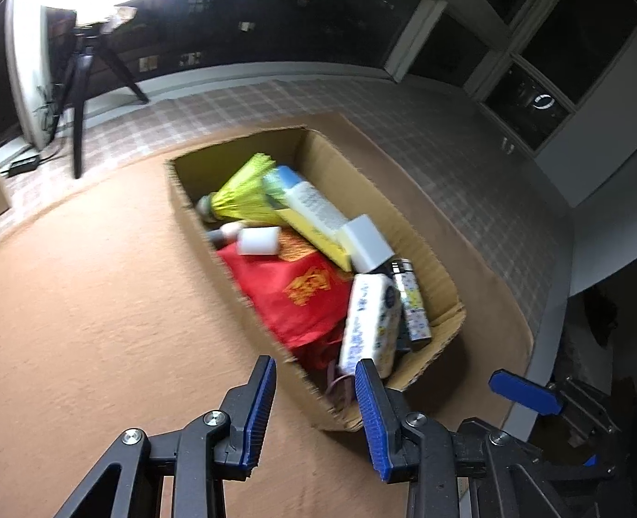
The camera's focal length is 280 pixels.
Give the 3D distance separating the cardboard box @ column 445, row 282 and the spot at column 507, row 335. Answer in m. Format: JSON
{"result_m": 0.160}
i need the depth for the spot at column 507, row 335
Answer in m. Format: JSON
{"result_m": 0.314}
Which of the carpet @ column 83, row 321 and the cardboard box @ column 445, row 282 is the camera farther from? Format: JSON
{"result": "cardboard box"}
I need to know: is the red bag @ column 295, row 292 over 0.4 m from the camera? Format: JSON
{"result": false}
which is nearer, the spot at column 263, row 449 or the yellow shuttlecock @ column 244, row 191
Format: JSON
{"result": "spot at column 263, row 449"}
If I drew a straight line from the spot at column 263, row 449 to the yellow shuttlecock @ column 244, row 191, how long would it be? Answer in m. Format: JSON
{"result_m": 0.208}
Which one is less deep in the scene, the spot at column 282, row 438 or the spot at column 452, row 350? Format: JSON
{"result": "spot at column 282, row 438"}
